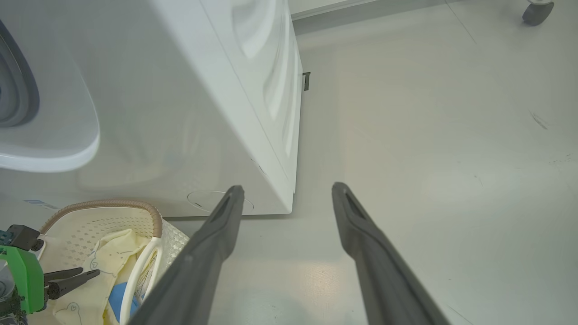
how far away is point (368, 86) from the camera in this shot Approx. 563 millimetres
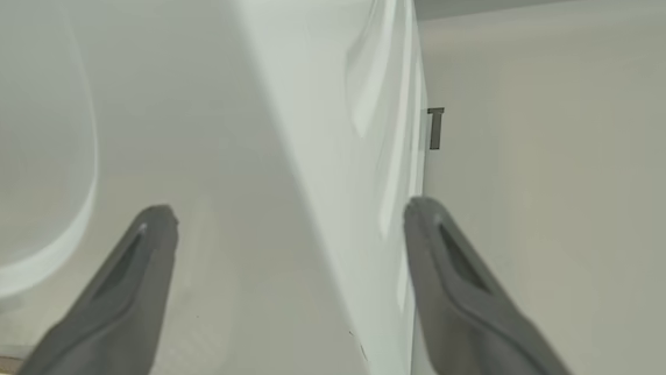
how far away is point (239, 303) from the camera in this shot Approx. 329 millimetres
